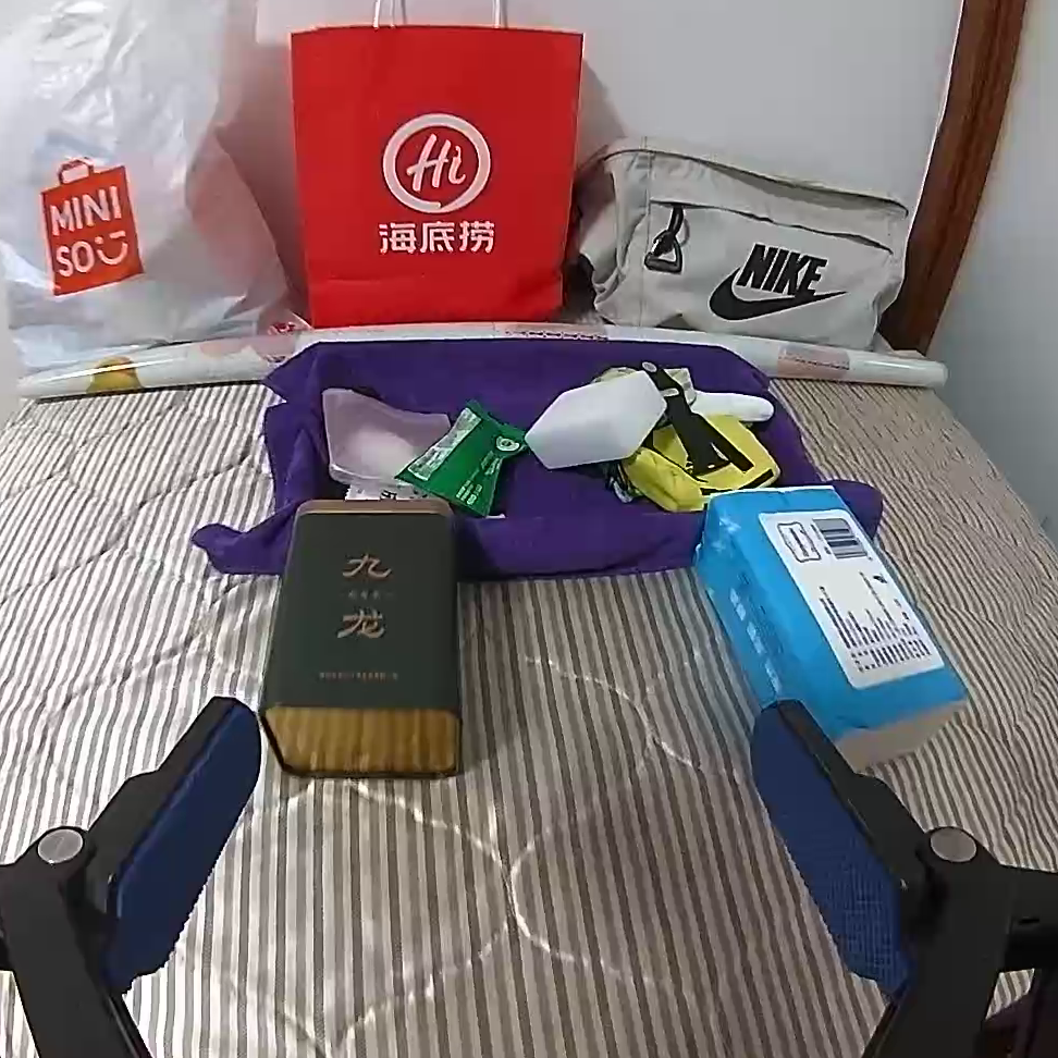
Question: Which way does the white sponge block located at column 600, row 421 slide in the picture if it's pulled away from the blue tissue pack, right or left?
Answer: left

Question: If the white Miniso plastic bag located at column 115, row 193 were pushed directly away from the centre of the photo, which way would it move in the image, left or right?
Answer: left

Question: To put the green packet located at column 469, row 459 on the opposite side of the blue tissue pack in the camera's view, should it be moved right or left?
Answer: right

